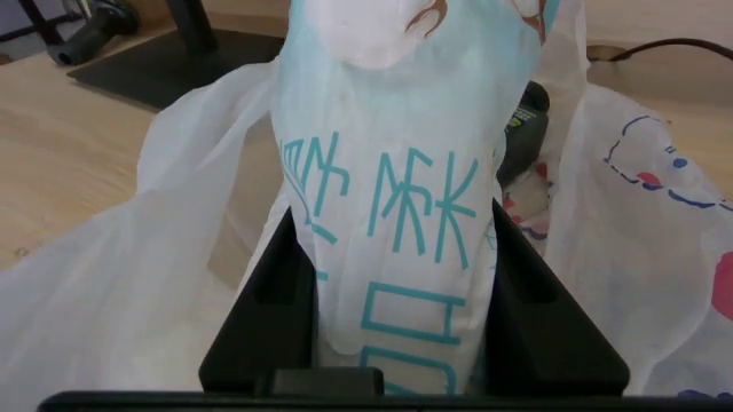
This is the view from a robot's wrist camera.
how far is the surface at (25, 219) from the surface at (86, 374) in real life Best guess: 164 mm.
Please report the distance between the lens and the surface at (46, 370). The camera is 179 mm from the surface at (46, 370).
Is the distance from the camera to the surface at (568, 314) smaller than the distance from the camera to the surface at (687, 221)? Yes.
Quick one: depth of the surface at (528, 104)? About 222 mm.
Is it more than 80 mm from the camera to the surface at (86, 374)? Yes.
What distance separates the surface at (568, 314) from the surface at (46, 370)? Around 226 mm, point to point.
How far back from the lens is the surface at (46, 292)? About 212 mm from the camera.
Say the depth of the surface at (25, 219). Roughly 268 mm from the viewpoint.
